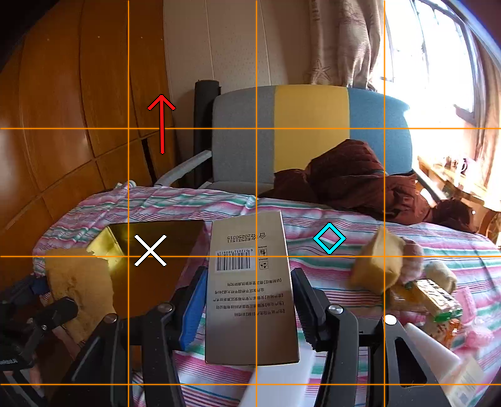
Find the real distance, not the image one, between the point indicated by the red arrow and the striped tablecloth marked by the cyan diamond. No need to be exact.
1492 mm

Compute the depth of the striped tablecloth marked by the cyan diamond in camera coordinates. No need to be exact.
348 mm

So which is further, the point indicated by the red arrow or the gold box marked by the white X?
The point indicated by the red arrow

